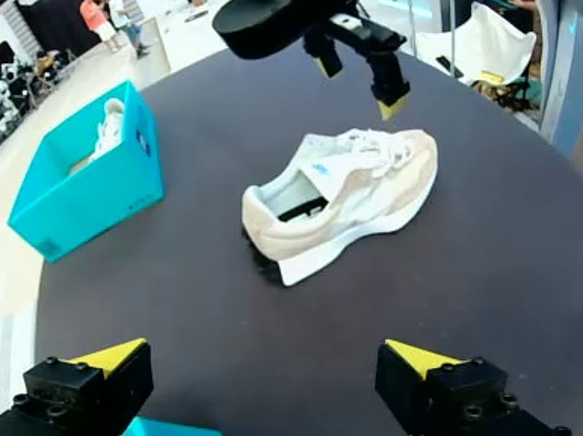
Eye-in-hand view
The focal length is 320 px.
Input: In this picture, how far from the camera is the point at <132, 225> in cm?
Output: 52.7 cm.
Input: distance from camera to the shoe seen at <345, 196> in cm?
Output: It's about 33.4 cm away.
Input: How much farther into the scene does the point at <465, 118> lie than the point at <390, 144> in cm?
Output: Estimated 11.7 cm.
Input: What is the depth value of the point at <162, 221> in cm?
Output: About 51.2 cm.
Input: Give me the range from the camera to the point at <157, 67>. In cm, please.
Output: 370.4 cm or so.
